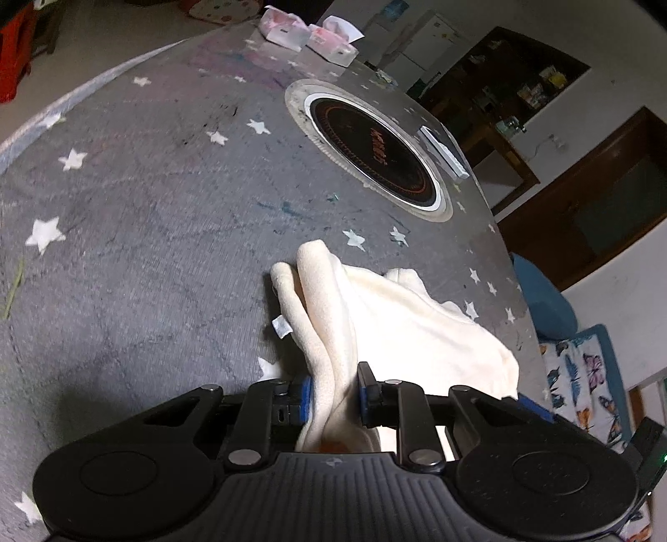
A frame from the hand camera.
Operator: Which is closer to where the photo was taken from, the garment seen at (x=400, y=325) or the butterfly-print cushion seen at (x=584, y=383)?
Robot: the garment
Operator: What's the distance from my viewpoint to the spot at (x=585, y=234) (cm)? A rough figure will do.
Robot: 165 cm
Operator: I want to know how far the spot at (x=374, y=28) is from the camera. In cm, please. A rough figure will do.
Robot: 316 cm
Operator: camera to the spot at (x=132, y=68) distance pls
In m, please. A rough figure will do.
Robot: 0.21 m
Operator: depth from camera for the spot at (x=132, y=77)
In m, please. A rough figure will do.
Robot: 0.20 m
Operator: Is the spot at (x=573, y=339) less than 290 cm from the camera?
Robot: yes
